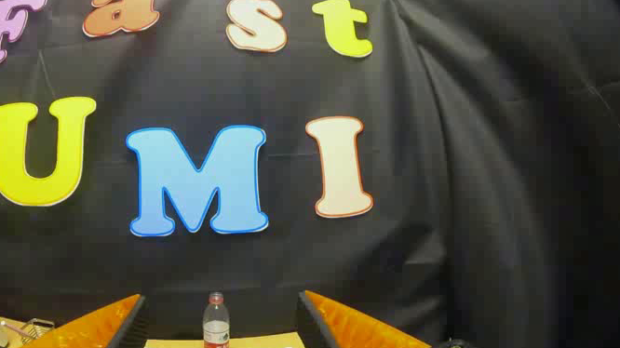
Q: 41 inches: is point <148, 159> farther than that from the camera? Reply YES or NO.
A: NO.
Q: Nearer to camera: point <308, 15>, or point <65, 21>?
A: point <65, 21>
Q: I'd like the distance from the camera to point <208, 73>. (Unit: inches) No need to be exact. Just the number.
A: 28
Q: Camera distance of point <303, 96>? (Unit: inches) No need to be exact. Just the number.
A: 32
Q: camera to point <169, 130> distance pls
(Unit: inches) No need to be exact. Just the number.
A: 26
